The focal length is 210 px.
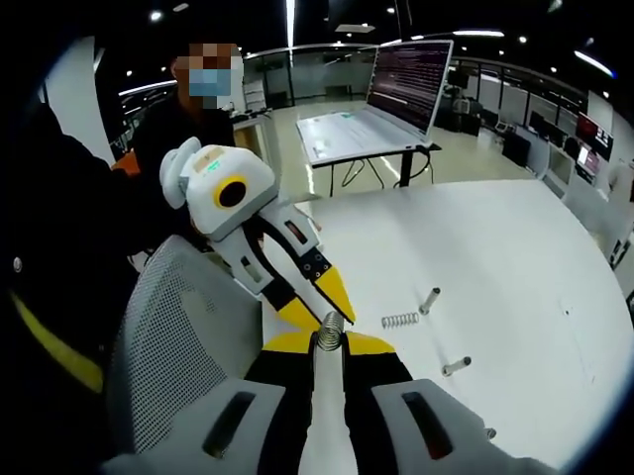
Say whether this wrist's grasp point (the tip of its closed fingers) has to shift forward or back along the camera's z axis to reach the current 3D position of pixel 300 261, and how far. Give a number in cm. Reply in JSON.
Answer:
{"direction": "forward", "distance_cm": 5.5}

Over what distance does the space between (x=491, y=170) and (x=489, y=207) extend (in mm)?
2943

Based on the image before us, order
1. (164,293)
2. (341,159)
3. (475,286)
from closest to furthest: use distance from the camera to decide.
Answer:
1. (164,293)
2. (475,286)
3. (341,159)

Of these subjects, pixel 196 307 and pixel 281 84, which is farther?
pixel 281 84

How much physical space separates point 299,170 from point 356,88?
389.6cm

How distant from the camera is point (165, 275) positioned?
0.182 metres

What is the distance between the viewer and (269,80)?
13.620 feet

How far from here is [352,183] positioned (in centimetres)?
208.6

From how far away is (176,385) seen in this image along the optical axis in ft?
0.455

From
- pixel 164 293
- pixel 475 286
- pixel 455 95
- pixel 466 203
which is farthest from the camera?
pixel 455 95

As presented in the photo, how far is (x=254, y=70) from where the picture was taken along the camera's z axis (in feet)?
12.759

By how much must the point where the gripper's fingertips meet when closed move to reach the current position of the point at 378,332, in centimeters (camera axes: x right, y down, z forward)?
(7.0, 6.3, 13.8)

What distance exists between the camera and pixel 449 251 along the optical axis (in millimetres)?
350

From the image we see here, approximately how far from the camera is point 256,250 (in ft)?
0.569

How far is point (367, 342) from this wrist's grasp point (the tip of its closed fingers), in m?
0.038

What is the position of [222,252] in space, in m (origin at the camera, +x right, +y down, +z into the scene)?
(-0.084, 0.009, 0.157)

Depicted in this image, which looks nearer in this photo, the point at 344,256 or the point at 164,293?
the point at 164,293

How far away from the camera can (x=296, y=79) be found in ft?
13.779

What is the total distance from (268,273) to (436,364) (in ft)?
0.798

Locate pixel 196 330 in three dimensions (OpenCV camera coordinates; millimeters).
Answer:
(-152, 104, 198)

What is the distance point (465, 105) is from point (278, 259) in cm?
551.5

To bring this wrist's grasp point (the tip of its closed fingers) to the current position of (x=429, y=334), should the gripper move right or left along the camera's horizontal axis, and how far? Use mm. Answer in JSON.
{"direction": "right", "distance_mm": 143}

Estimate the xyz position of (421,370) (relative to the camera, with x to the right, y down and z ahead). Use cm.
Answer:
(12.5, 16.7, 21.5)

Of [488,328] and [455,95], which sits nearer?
[488,328]

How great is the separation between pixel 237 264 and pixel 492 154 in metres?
4.533

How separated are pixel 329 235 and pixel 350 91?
566.5 centimetres

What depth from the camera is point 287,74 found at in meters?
4.081
